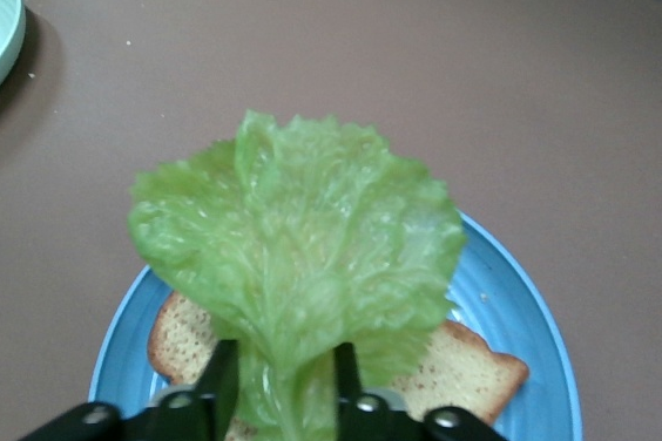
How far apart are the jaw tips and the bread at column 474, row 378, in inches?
3.1 inches.
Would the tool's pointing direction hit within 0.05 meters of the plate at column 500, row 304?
No.
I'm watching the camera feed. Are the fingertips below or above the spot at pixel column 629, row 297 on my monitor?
Below.
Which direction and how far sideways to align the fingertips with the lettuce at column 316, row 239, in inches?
Right 0.4 inches.
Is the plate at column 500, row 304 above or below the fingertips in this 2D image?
Above.
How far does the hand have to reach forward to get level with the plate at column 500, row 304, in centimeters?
3.9 centimeters.
